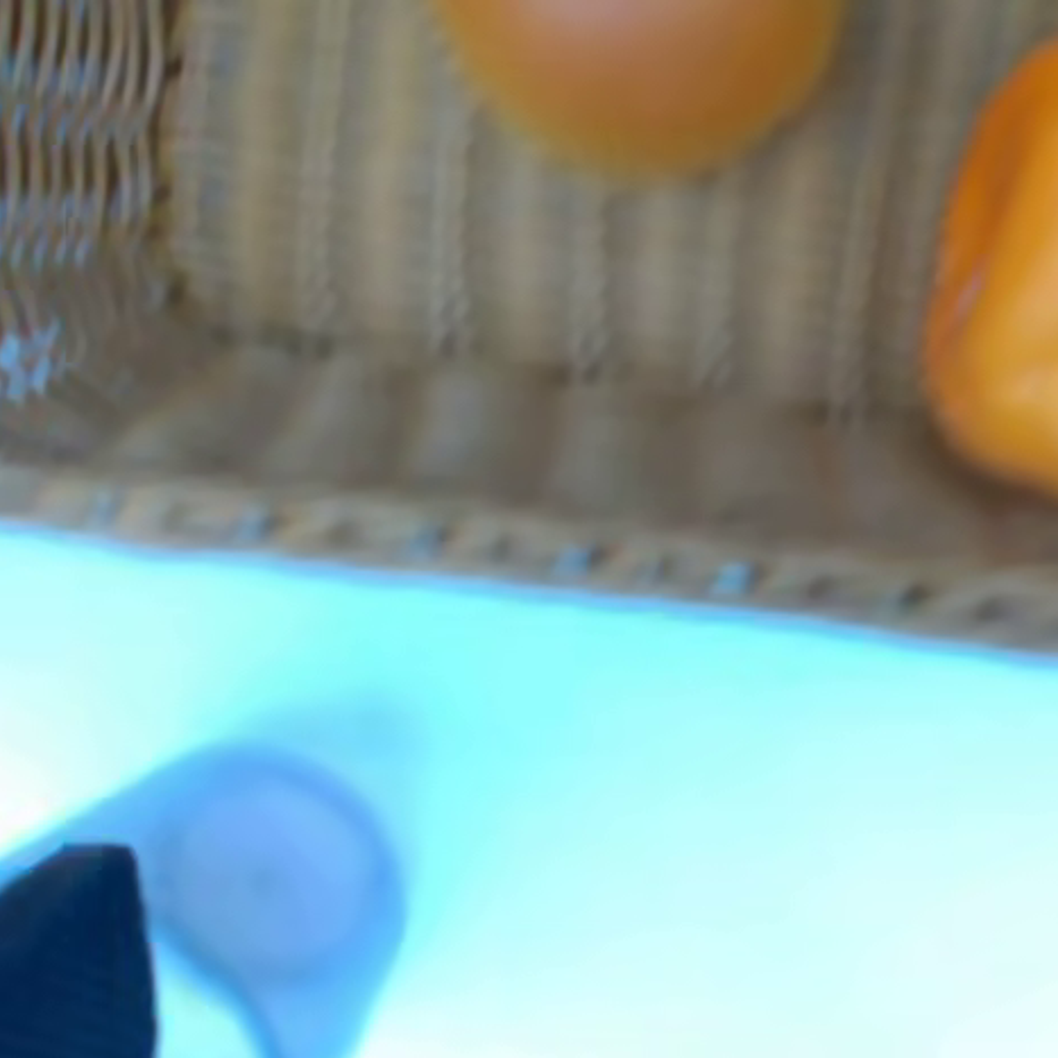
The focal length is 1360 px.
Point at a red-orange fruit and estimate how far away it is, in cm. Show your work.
Pixel: (635, 69)
Edge pixels: (479, 87), (812, 87)
Apparent size = 812 − 479 = 333 px
Actual size ≈ 5.2 cm
Depth = focal length × actual size ÷ apparent size = 1360 × 5.2 ÷ 333 = 21.2 cm
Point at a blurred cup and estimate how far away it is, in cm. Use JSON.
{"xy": [263, 886], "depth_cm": 27.6}
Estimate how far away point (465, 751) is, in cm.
27.6
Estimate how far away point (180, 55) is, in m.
0.248
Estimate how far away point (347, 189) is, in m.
0.249
